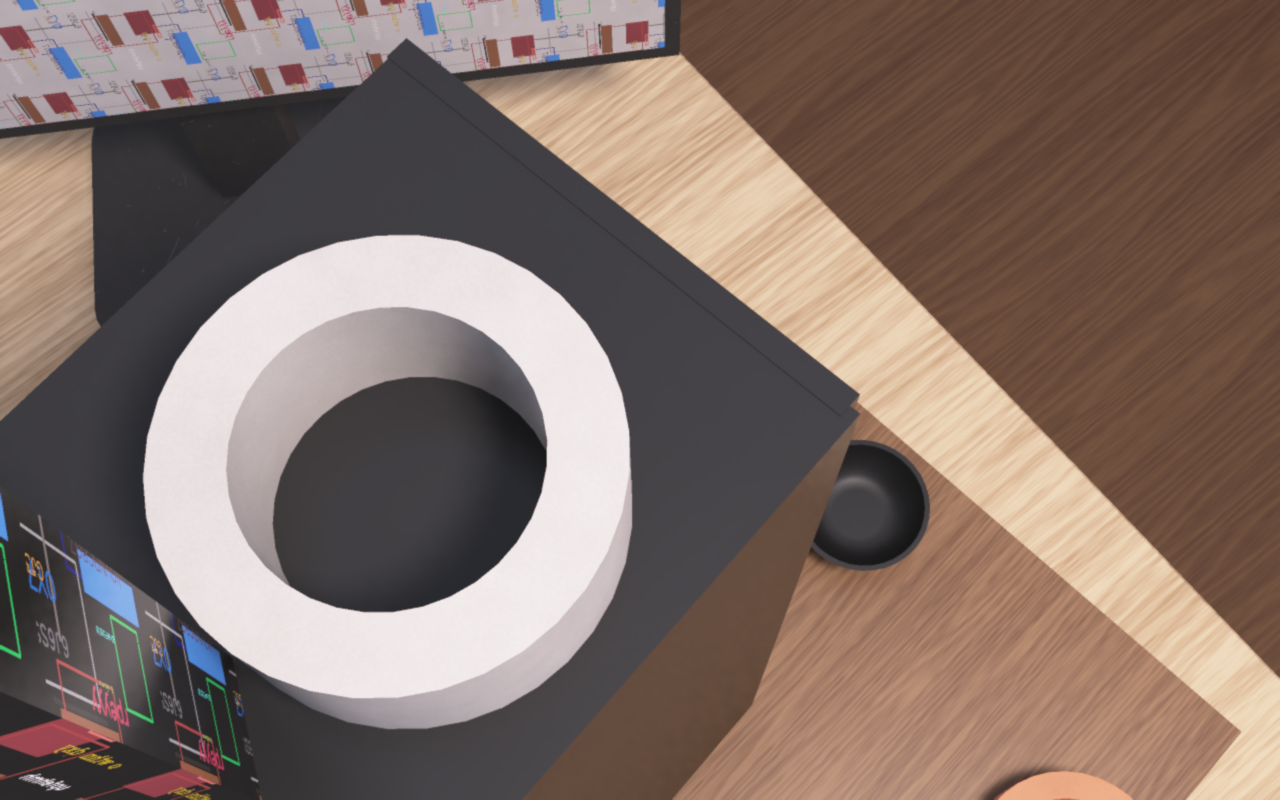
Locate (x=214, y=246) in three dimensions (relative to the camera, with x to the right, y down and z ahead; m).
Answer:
(-0.120, -0.043, 0.442)

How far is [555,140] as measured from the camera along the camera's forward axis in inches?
40.04

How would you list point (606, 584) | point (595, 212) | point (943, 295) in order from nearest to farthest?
point (606, 584), point (595, 212), point (943, 295)

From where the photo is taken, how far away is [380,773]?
0.392 metres

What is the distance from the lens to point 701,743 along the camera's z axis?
76.8 cm

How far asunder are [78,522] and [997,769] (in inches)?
23.85

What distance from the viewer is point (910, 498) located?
91.8 cm

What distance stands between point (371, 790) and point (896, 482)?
579 millimetres

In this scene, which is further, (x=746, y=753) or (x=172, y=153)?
(x=172, y=153)

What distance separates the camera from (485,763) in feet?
1.287

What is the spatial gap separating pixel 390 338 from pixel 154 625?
0.333 ft

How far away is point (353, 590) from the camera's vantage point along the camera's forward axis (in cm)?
40.8

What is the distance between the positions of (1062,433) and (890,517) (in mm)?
1051

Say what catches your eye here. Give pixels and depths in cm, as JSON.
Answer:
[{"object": "bowl", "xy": [873, 509], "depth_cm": 92.6}]

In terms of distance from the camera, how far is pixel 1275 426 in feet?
6.262

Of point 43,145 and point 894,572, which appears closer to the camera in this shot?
point 894,572

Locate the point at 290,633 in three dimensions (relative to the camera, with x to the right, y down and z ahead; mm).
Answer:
(-79, 53, 355)

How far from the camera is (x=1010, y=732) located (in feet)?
2.902
